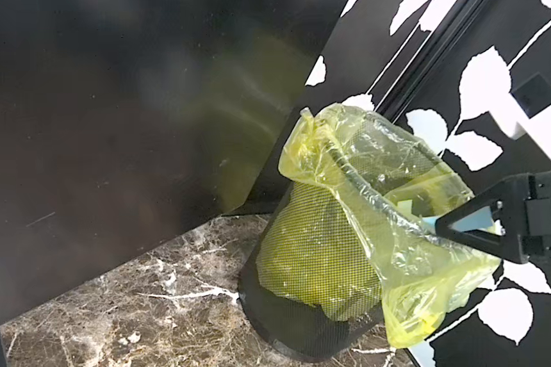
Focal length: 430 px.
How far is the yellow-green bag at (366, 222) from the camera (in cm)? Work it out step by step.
True size ≈ 23.6 cm
Edge pixels: (291, 189), (487, 275)
Size in pixels = √((487 - 291)² + (275 - 189)²) = 214 px
Depth = focal length × true size / size in pixels = 430 × 23.6 / 214 = 47.4 cm
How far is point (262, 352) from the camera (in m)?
0.589
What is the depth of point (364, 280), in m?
0.490
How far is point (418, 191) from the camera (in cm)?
57.3
